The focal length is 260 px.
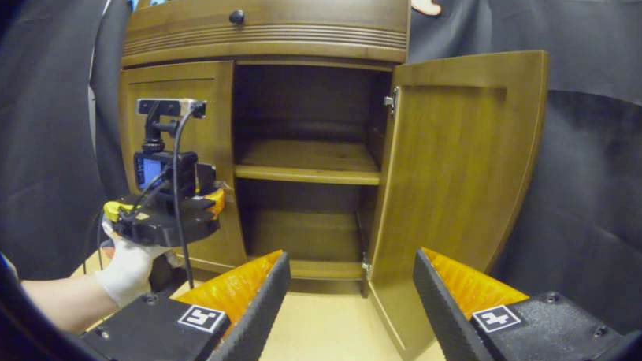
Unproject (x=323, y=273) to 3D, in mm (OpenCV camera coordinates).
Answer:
(1, 274, 619)

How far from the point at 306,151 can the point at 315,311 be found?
1.542 ft

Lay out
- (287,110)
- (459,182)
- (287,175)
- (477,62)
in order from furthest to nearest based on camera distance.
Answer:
(287,110)
(287,175)
(459,182)
(477,62)

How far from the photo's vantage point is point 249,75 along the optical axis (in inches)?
28.22

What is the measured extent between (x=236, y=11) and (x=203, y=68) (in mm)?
134

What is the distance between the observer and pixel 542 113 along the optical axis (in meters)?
0.124

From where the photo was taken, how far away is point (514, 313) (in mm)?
60

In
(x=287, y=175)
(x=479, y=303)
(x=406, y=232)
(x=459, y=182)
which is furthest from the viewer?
(x=287, y=175)

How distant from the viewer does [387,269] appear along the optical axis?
450 millimetres

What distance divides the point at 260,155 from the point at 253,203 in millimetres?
389

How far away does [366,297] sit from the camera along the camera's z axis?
60.9 cm

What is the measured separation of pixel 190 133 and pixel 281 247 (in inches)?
17.62

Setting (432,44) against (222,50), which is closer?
(222,50)

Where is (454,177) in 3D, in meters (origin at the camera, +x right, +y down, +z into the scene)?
(0.141, -0.001, 0.241)

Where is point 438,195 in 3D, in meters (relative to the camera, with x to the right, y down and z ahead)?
(0.137, 0.022, 0.275)

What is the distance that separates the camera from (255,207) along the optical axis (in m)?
0.928

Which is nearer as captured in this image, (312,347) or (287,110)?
(312,347)

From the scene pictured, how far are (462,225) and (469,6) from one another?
1.252m

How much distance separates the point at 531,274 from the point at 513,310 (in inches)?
40.65

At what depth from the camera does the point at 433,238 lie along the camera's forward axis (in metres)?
0.287

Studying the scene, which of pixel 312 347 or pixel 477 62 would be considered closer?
pixel 477 62

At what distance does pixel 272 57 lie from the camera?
381mm

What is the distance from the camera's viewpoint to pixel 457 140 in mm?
231
